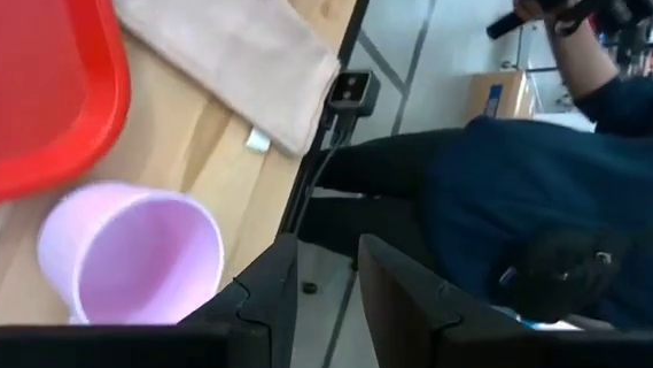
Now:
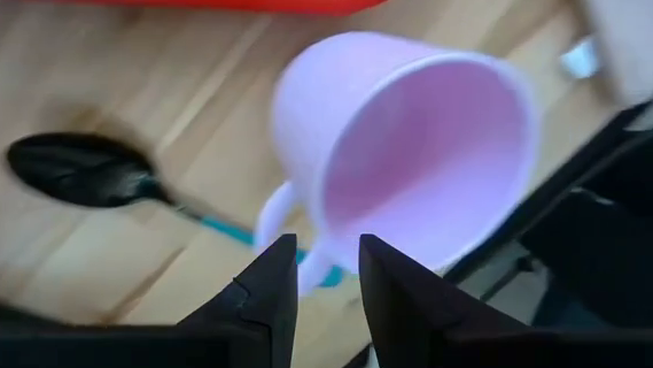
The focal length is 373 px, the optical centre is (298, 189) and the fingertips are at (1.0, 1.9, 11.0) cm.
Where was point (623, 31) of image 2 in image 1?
[269, 117]
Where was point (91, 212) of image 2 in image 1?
out of view
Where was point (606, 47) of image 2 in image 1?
[266, 131]
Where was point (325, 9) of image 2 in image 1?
[51, 183]
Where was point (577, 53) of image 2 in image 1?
[254, 138]
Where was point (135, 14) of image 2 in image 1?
out of view
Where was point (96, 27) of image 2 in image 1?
out of view
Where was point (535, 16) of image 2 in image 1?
[215, 130]
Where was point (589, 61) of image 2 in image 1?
[264, 139]
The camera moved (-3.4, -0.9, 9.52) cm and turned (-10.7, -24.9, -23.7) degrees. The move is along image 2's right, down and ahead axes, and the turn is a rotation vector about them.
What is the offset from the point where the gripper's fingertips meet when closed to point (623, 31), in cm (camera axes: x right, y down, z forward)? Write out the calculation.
In image 1: (269, 117)
Lens distortion: small
With the camera's turn undone = (269, 117) rotated by (10.7, 24.9, 23.7) degrees = (490, 63)
Shift in x = 490 - 623 = -133 px
Pixels from centre = 490 - 298 = 192 px
Depth = (focal length * move right - pixels from centre * move ahead) / shift = (373 * (-3.4) - 192 * 9.52) / (-133) = (-1268.2 - 1827.84) / (-133) = -3096.04 / (-133) = 23.3 cm
Right of the camera ≈ 20.6 cm
Down from the camera ≈ -10.0 cm
Offset = (right, down, depth) - fingertips = (20.6, -10.0, 23.3) - (1.0, 1.9, 11.0) = (19.6, -11.9, 12.3) cm
If I closed now, would that point be between the fingertips? no
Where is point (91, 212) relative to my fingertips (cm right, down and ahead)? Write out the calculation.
In image 1: out of view, so can't triangulate
Depth by eye ≈ 19.9 cm
Right of the camera = (x - centre x) * depth / focal length = (91 - 298) * 19.9 / 373 = -11.0 cm
Down from the camera = (y - centre y) * depth / focal length = (212 - 189) * 19.9 / 373 = 1.2 cm
Offset = (right, down, depth) - fingertips = (-11.0, 1.2, 19.9) - (1.0, 1.9, 11.0) = (-12.0, -0.7, 8.9) cm
If I closed now, would that point be between the fingertips? no
